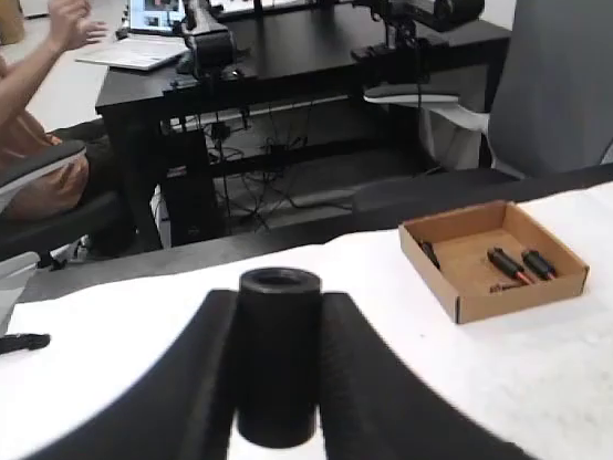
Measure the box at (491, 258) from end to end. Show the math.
Physical size ≈ 16.4 cm
Edges: (420, 276), (561, 242)
Size in the image = √((561 - 420)² + (276 - 242)²) = 145 px
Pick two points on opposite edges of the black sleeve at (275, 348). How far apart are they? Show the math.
Physical size ≈ 3.5 cm
Edges: (272, 448), (279, 268)
Size in the image = √((279 - 272)² + (448 - 268)²) = 180 px
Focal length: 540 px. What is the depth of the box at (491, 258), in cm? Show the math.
Distance from the camera = focal length · physical size / size in the image = 540 · 16.4 / 145 = 61.1 cm
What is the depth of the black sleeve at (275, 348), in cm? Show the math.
Distance from the camera = focal length · physical size / size in the image = 540 · 3.5 / 180 = 10.5 cm
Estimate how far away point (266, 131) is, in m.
2.84
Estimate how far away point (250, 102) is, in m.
1.48
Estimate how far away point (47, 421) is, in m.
0.55
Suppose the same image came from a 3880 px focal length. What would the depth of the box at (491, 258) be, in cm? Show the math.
Distance from the camera = focal length · physical size / size in the image = 3880 · 16.4 / 145 = 438.8 cm
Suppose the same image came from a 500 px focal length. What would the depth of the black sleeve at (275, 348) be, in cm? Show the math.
Distance from the camera = focal length · physical size / size in the image = 500 · 3.5 / 180 = 9.7 cm
